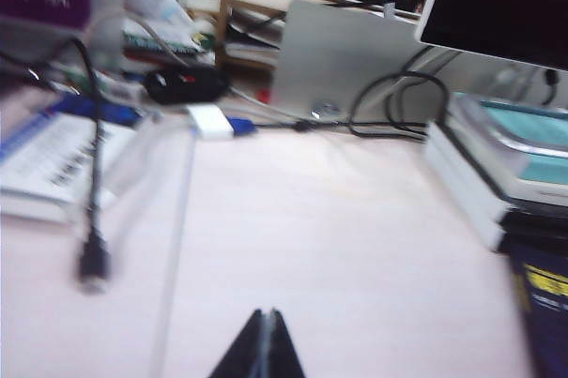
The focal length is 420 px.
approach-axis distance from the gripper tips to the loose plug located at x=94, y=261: 161 millimeters
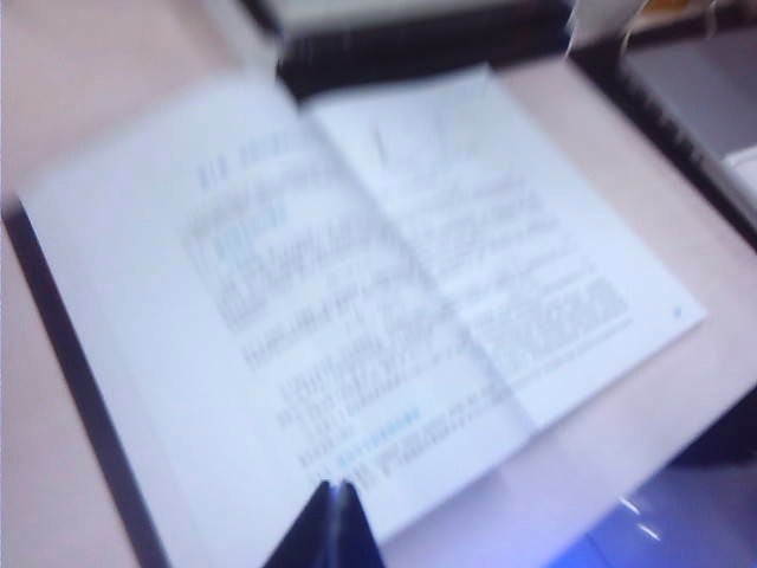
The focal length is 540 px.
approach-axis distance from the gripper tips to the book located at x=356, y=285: 166 millimeters
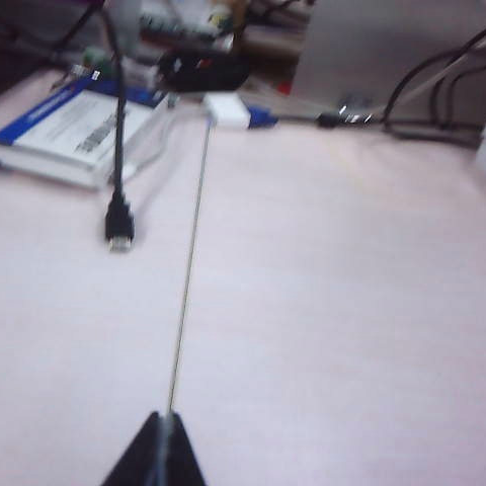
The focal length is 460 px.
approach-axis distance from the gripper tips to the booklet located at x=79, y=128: 339 millimeters
